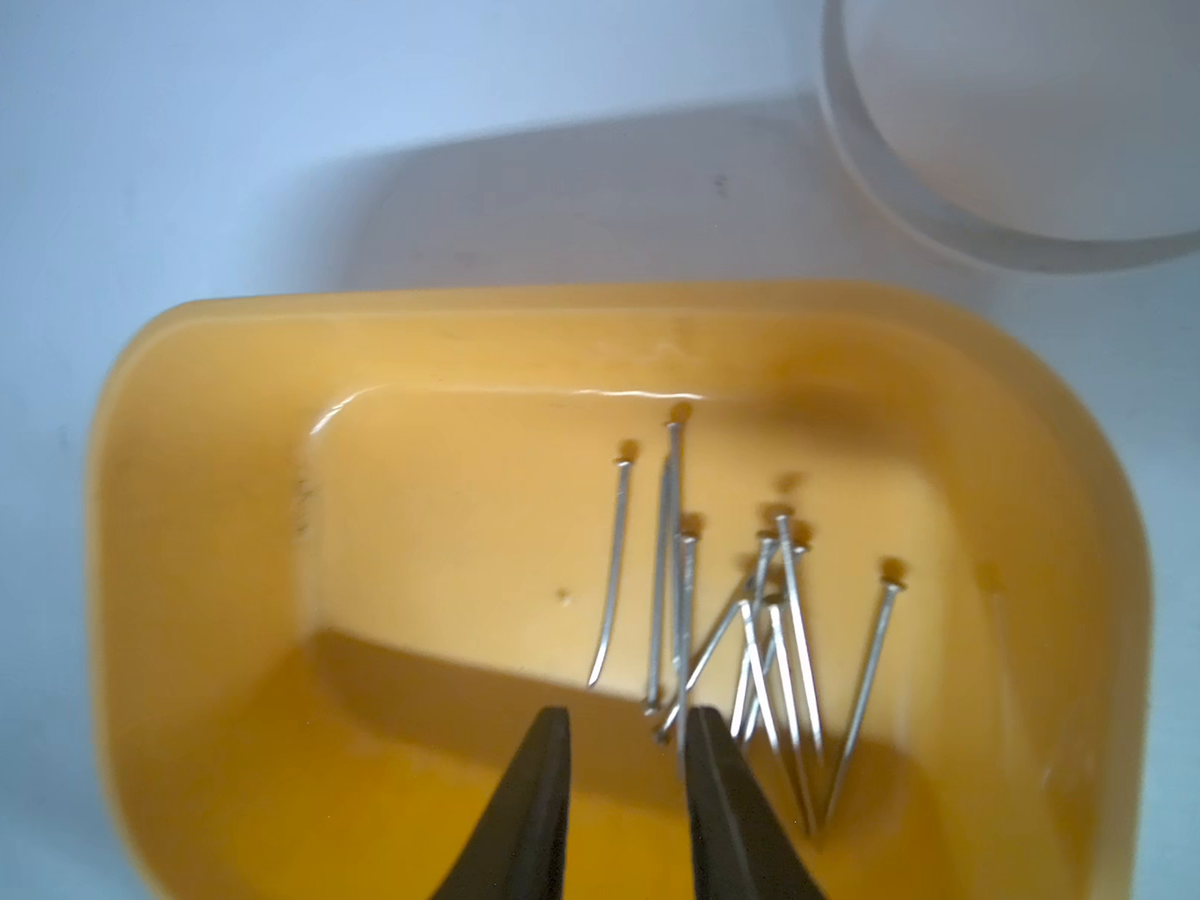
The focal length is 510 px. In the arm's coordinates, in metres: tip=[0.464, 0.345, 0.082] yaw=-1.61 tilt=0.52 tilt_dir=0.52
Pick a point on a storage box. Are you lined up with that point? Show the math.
Storage box: at (214, 545)
Where the gripper would land: (687, 613)
Gap right in the image ≈ -0.153 m
Gap up in the image ≈ 0.016 m
Image right, in the arm's axes = (cos(yaw), sin(yaw)) = (cos(-1.61), sin(-1.61)) = (-0.039, -0.999)
Image up, in the arm's axes = (-sin(yaw), cos(yaw)) = (0.999, -0.039)
Move = gap right × image right + gap up × image up = -0.153 × (-0.039, -0.999) + 0.016 × (0.999, -0.039) = (0.022, 0.152) m
Goal = tip + move = (0.464, 0.345) + (0.022, 0.152) = (0.486, 0.497) m
Distance to move = √(0.022² + 0.152²) = 0.154 m
Lined up (within 0.02 m)? 0.154 ≥ 0.02, so no
